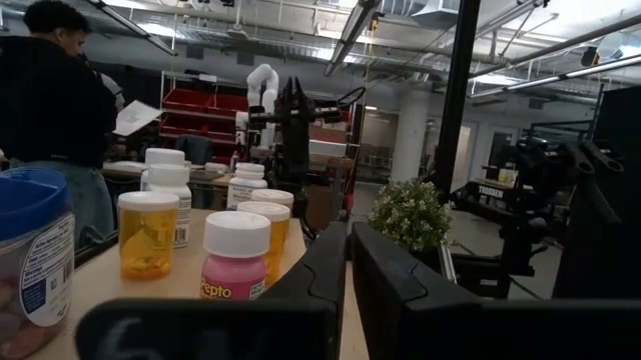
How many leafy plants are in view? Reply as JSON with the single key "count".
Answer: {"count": 1}
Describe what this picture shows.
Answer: A gripper's dark fingers reach over a table of pill bottles and other containers in a workshop-like room, with a leafy plant, robot arms and a person holding paper beyond.
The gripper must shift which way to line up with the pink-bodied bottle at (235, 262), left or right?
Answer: left
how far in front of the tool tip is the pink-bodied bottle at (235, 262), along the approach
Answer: 4.0 inches
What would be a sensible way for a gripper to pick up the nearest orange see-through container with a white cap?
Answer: Grip its sides gently, keeping it upright.
